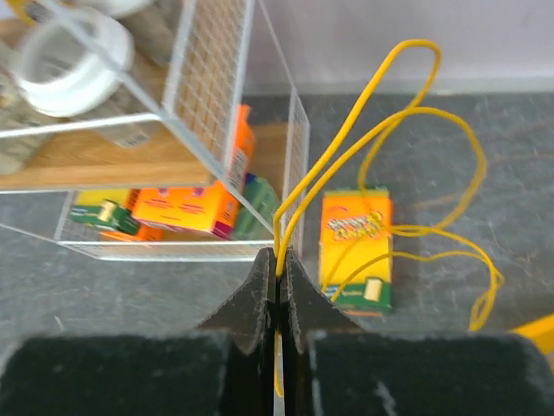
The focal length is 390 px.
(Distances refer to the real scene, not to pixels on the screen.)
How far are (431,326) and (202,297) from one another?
0.275 meters

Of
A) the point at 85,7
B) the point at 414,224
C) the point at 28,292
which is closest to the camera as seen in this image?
the point at 85,7

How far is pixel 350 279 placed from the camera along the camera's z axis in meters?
0.392

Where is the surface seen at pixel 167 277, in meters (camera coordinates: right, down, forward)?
(-0.147, 0.093, 0.526)

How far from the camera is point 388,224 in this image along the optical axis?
1.331 ft

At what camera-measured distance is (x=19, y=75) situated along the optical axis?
9.09 inches

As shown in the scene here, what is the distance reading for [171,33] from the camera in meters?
0.287

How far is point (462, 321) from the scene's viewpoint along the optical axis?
1.351 feet

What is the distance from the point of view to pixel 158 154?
0.285 metres

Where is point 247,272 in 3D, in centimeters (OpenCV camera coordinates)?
(-0.9, 1.9, 11.7)

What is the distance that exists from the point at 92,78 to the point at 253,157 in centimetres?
32.2

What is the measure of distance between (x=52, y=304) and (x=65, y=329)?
0.150 ft

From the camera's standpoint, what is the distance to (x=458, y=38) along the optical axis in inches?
18.70

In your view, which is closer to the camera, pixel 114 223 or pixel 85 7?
pixel 85 7

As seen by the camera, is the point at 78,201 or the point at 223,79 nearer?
the point at 223,79

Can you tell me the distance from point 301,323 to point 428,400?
0.052m

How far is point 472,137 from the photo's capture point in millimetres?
480

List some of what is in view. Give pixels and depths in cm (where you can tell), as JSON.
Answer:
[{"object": "tabletop", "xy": [526, 170], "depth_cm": 45.3}, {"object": "yellow cable", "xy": [397, 120]}, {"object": "orange box", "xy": [350, 232], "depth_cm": 41.1}, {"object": "wire rack", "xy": [205, 89]}]
